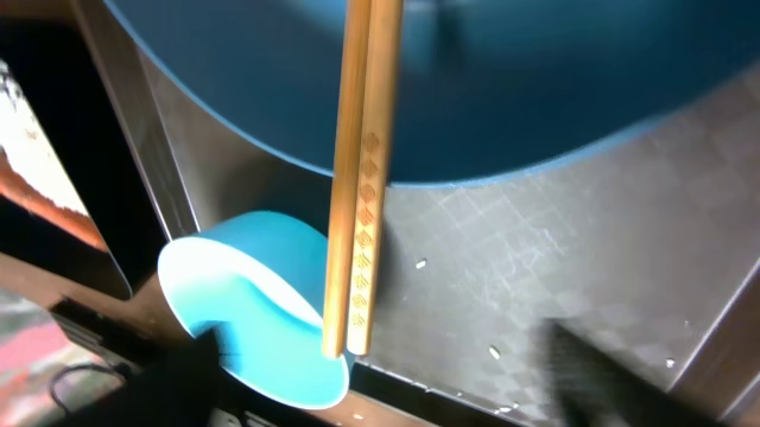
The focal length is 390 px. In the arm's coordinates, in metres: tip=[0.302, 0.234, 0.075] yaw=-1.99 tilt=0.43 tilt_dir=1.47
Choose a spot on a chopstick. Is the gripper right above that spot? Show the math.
Chopstick: at (358, 218)
Where the gripper would land: (459, 196)
Gap right in the image ≈ -0.017 m
Gap up in the image ≈ 0.020 m (measured in the arm's xy plane; from this camera angle, the point appears below the landing spot)
Image right, in the arm's axes = (cos(yaw), sin(yaw)) = (cos(-1.99), sin(-1.99)) = (-0.407, -0.913)
Image up, in the arm's axes = (-sin(yaw), cos(yaw)) = (0.913, -0.407)
Move = gap right × image right + gap up × image up = -0.017 × (-0.407, -0.913) + 0.020 × (0.913, -0.407) = (0.025, 0.007) m
Goal = tip + move = (0.302, 0.234) + (0.025, 0.007) = (0.327, 0.241) m
Length of the move = √(0.025² + 0.007²) = 0.026 m
Lined up (within 0.02 m)? 0.026 ≥ 0.02, so no
